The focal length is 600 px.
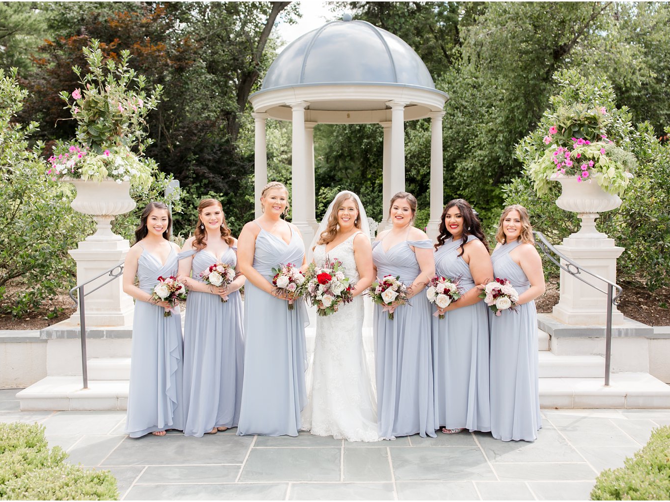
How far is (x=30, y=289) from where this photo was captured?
9.79 meters

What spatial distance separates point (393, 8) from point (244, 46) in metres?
5.74

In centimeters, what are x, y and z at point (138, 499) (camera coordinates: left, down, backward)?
(136, 173, -421)

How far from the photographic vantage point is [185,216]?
19.1m

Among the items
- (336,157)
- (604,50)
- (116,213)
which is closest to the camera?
(116,213)

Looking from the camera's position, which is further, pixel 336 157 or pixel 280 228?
pixel 336 157

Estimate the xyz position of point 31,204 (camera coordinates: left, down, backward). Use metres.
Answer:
(4.24, -0.65, -8.50)

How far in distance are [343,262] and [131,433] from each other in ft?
7.90

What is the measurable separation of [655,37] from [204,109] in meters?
13.9

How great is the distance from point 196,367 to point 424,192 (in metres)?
16.8

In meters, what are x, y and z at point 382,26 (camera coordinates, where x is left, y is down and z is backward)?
(-1.79, -8.36, -22.51)

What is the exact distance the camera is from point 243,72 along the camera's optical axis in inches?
910

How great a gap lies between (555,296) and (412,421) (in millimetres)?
5721

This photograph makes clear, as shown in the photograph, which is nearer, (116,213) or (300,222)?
(116,213)

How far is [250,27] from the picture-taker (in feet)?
79.0

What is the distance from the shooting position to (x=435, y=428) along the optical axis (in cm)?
540

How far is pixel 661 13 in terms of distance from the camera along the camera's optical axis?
52.5ft

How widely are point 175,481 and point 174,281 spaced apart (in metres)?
1.65

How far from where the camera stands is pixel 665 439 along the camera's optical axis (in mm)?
4079

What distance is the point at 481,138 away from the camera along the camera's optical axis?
17.7 m

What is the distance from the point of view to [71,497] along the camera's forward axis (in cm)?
334

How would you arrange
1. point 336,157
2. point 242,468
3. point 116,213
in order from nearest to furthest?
point 242,468
point 116,213
point 336,157

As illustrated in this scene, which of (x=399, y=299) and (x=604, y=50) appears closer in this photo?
(x=399, y=299)
